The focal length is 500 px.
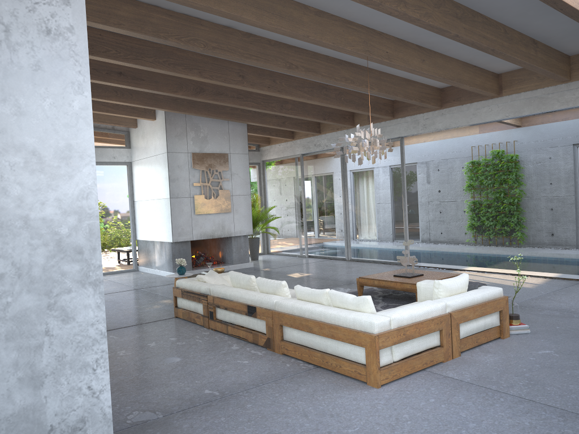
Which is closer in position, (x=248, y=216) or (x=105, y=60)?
(x=105, y=60)

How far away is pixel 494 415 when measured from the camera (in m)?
3.34

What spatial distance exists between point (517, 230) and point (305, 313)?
392 inches

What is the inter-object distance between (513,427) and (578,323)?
9.52 feet

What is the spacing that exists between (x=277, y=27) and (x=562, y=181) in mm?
9268

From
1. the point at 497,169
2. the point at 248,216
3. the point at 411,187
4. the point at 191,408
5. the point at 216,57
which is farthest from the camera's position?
the point at 411,187

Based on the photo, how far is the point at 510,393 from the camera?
3.70 metres

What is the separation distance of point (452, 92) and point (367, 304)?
21.2 ft

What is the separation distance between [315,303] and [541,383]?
76.7 inches

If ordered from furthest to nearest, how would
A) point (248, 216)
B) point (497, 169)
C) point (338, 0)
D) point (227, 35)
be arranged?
point (497, 169) > point (248, 216) > point (227, 35) > point (338, 0)

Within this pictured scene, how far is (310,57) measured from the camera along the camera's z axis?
301 inches

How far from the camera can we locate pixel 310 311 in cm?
458

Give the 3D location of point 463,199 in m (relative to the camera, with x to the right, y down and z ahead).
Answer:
(4.94, -0.49, 14.20)

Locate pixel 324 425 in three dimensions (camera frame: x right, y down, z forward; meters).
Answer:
(0.23, 1.39, 3.33)

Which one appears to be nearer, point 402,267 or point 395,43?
point 395,43

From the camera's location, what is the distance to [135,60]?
283 inches

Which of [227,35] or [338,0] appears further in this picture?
[227,35]

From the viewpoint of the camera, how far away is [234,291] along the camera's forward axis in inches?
224

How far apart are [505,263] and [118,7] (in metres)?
8.85

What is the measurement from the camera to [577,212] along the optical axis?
38.9 ft

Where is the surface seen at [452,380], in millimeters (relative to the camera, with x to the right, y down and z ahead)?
(1303, 1307, 4018)

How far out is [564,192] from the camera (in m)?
12.0

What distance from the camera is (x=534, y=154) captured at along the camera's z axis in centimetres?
1256
